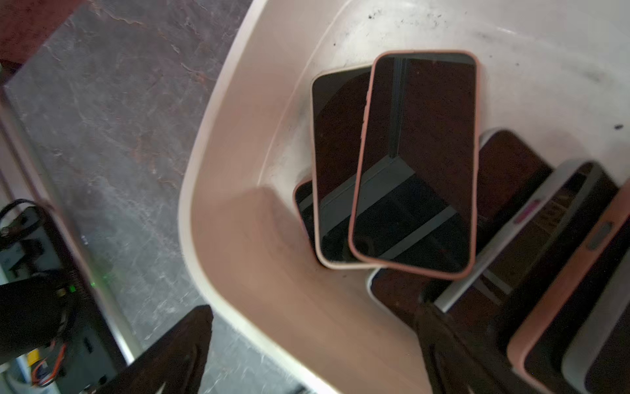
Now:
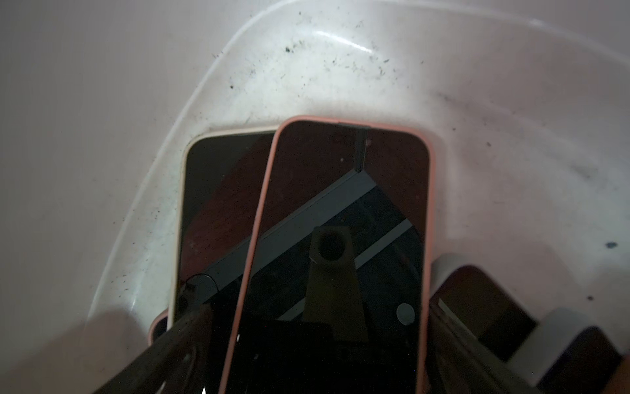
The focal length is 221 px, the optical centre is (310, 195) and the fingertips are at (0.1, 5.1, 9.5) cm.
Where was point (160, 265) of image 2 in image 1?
[291, 160]
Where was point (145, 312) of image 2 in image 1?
[283, 190]
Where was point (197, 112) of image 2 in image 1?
[315, 61]
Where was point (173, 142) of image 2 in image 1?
[303, 79]
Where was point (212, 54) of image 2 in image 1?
[327, 21]
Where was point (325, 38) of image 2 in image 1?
[396, 5]
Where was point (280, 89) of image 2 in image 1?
[365, 43]
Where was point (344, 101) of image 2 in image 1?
[410, 46]
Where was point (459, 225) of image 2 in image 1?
[497, 121]
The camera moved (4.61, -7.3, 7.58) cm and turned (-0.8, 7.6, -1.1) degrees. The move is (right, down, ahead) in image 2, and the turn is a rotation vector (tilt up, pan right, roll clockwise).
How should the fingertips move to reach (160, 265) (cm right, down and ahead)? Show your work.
In image 1: (291, 160)
Lens distortion: small, but non-square pixels can throw off triangulation
Depth by eye ~ 13.1 cm
Right of the camera ~ -8.9 cm
Down from the camera ~ 3.9 cm
From the fingertips = (right, down, depth) - fingertips = (-8.9, 3.9, 13.1) - (0.1, 5.1, 9.5) = (-9.0, -1.2, 3.6) cm
Between the fingers? no
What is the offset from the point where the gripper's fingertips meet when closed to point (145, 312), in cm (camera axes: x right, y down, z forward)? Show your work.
In image 1: (283, 190)
Lens distortion: small
Corrected for the turn = (283, 190) rotated by (0.8, -7.6, 1.1) degrees = (253, 186)
Parallax in y = 186 - 312 = -126 px
Pixels from centre = 186 - 195 = -9 px
Depth = (focal length * move down - pixels from centre * move ahead) / parallax = (221 * (-7.3) - (-9) * 7.58) / (-126) = (-1613.3 - (-68.22)) / (-126) = -1545.08 / (-126) = 12.3 cm
Right of the camera ~ -9.2 cm
Down from the camera ~ 6.0 cm
From the fingertips = (right, down, depth) - fingertips = (-9.2, 6.0, 12.3) - (0.1, 5.1, 9.5) = (-9.3, 0.9, 2.8) cm
Between the fingers? no
